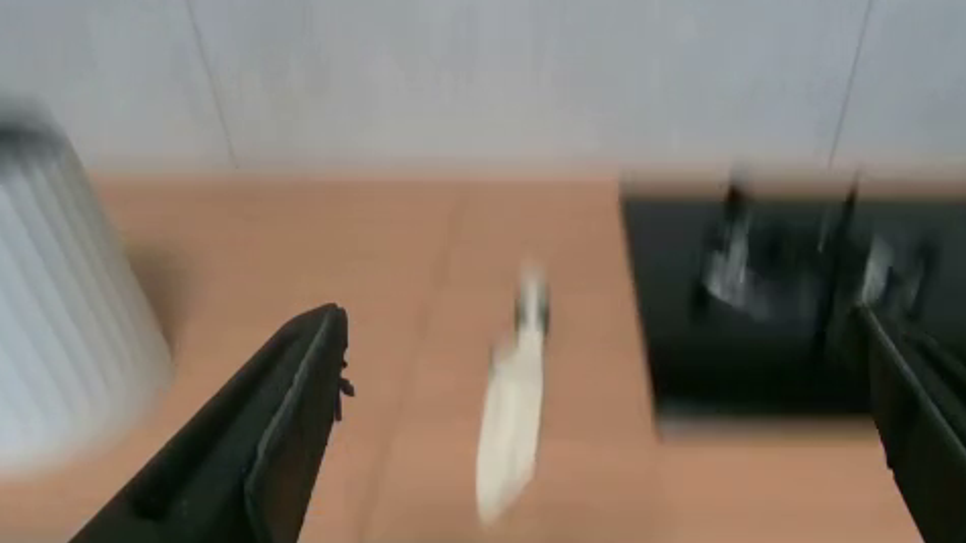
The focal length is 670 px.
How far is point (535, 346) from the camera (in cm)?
52.1
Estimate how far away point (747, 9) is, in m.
0.76
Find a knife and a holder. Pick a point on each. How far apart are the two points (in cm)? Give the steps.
Knife: pixel (509, 397), depth ≈ 46.9 cm
Holder: pixel (15, 297), depth ≈ 39.8 cm
Difference across the image ≈ 30.1 cm
Depth difference = 46.9 - 39.8 = 7.1 cm
Total distance = sqrt(difference across the image^2 + depth difference^2) = sqrt(30.1^2 + 7.1^2) = 30.9 cm
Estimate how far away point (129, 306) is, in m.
0.47
